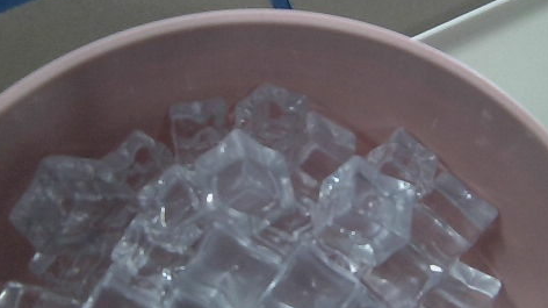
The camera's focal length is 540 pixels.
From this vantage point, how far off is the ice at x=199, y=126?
7 in

